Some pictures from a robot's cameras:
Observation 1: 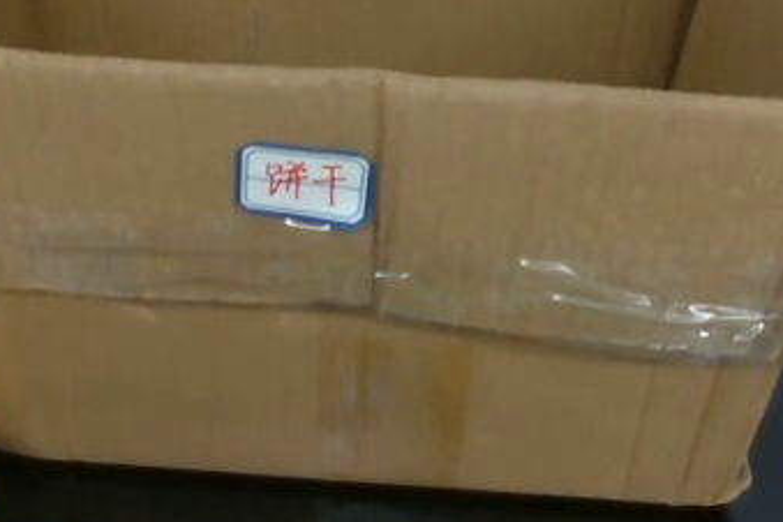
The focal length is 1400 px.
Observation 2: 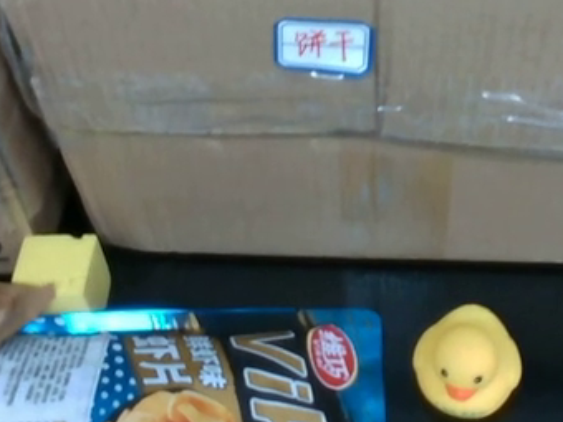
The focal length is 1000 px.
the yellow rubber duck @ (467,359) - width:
47 millimeters
